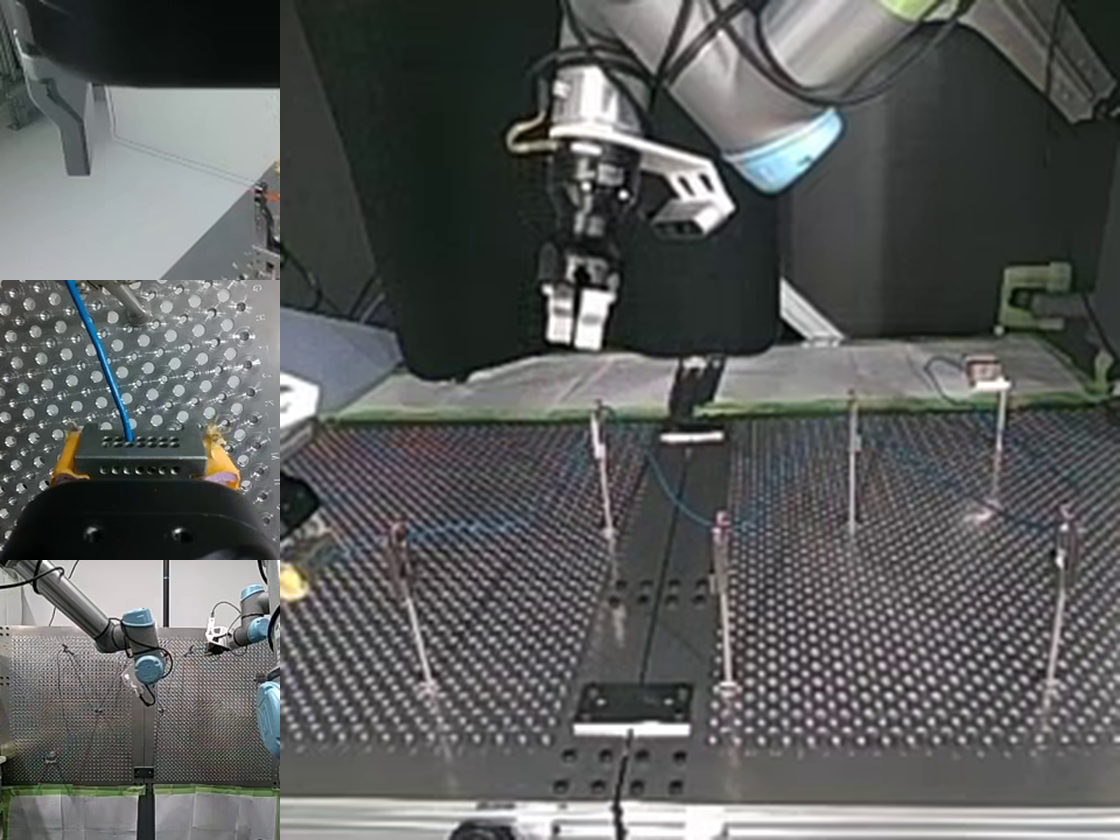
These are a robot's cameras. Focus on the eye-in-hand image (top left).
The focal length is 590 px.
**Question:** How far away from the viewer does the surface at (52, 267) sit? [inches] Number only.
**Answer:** 63.2

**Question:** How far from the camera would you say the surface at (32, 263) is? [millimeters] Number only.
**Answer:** 1631

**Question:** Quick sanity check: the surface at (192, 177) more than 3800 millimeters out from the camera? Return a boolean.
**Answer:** false

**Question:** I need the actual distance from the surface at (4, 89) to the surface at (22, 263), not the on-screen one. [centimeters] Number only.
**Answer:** 79.6

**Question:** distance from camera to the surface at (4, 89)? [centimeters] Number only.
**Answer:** 220.8

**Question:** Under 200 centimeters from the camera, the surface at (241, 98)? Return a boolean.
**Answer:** true

